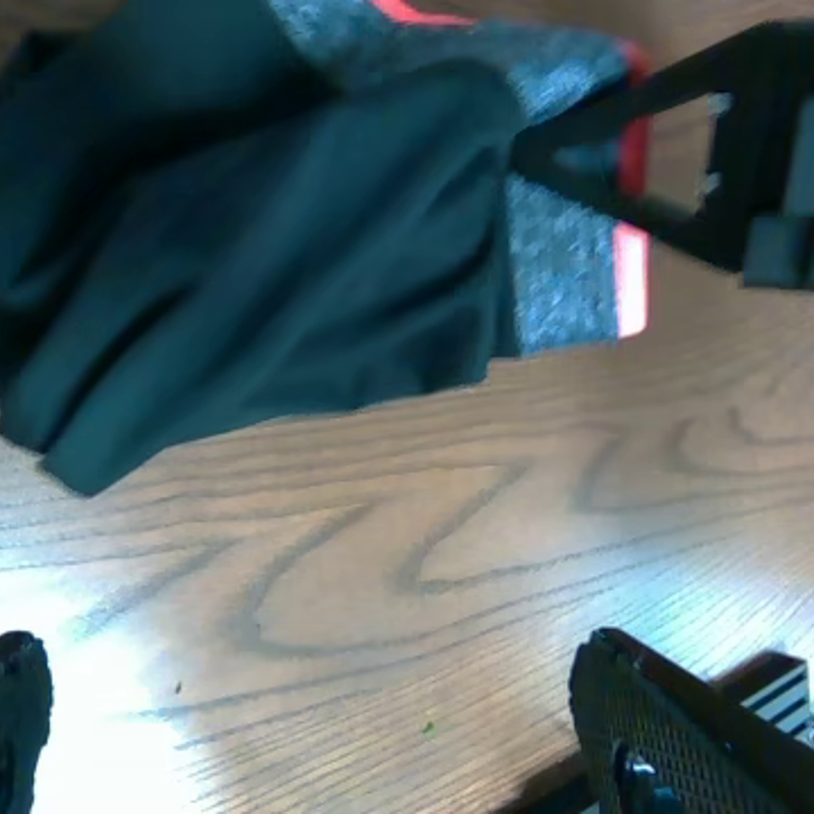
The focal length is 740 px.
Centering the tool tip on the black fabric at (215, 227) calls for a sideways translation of 3.2 cm to the left.
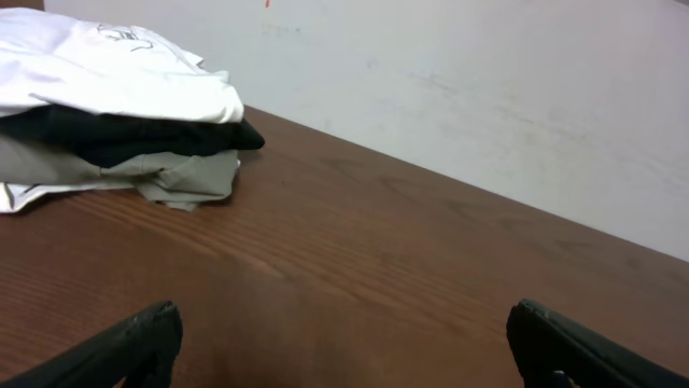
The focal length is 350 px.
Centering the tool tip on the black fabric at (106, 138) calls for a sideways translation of 19.4 cm to the left.
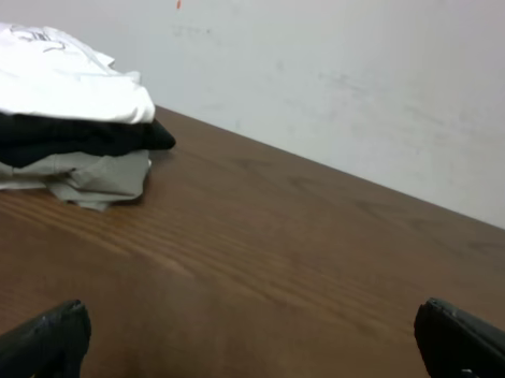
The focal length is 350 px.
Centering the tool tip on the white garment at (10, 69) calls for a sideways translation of 20.9 cm to the left.
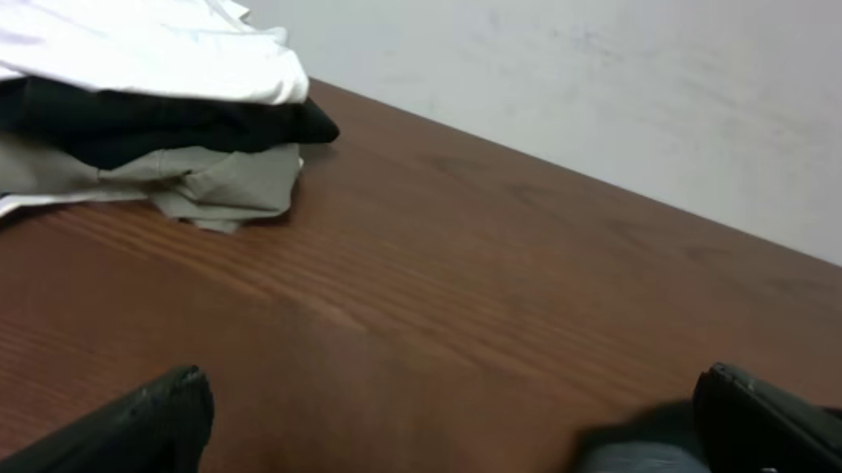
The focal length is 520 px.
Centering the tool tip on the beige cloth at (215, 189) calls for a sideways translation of 15.1 cm to the left.
